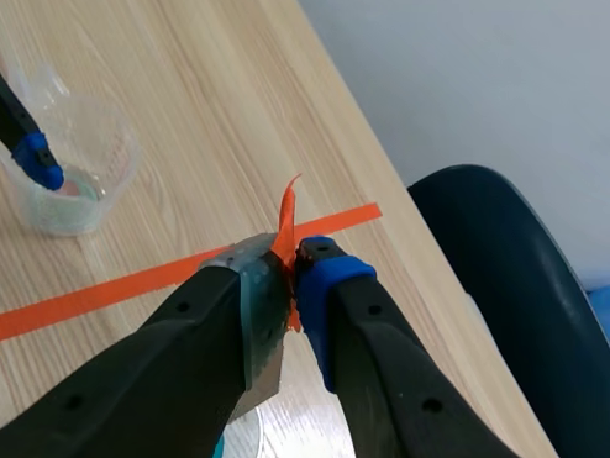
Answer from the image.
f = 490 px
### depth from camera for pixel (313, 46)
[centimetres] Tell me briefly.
Along the camera's viewing axis, pixel (313, 46) is 66.7 cm out.

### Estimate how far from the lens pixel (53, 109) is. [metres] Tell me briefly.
Relative to the camera, pixel (53, 109) sits at a depth of 0.383 m.

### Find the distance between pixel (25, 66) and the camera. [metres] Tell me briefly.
In camera coordinates, pixel (25, 66) has a depth of 0.469 m.

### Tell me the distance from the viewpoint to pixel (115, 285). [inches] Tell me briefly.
The camera sees pixel (115, 285) at a depth of 16.4 in.

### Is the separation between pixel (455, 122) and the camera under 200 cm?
Yes.

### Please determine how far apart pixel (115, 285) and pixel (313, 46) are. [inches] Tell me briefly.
The 3D distance between pixel (115, 285) and pixel (313, 46) comes to 16.7 in.

